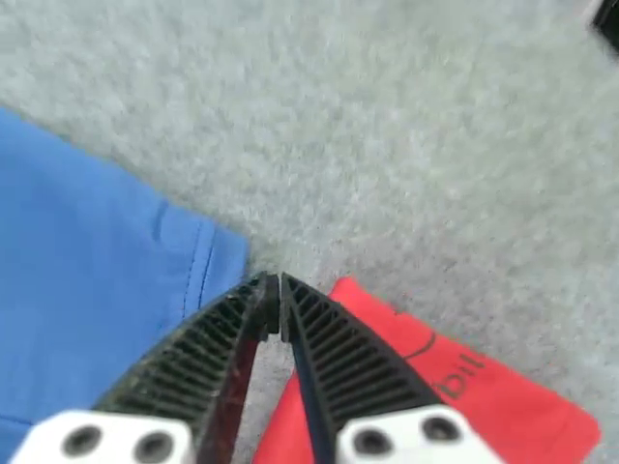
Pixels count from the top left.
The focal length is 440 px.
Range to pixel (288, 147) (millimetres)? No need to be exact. 222mm
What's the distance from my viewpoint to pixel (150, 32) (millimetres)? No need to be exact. 205mm
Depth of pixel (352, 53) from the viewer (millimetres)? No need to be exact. 227mm
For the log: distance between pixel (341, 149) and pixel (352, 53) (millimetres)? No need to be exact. 49mm
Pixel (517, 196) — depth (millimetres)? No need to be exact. 253mm
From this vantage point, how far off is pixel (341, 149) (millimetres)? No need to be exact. 228mm
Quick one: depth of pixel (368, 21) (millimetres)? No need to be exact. 228mm
